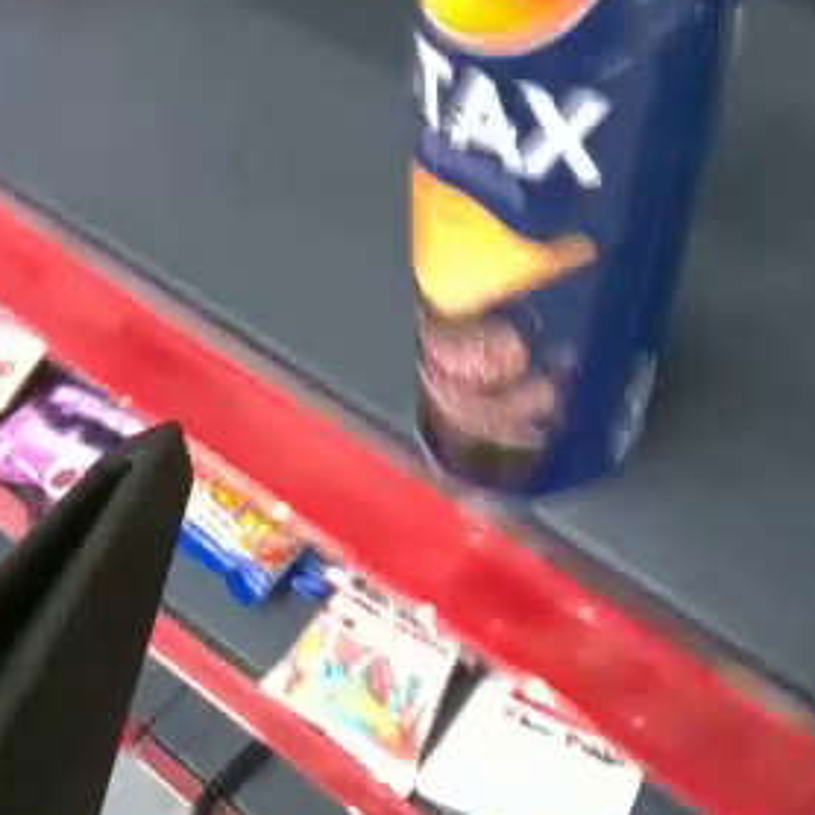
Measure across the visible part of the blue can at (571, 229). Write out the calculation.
Actual size ≈ 5.3 cm
Edge pixels: (411, 227), (686, 231)
Size in the image = √((686 - 411)² + (231 - 227)²) = 275 px
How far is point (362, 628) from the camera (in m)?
0.675
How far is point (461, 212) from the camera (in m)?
0.174
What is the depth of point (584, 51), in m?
0.138
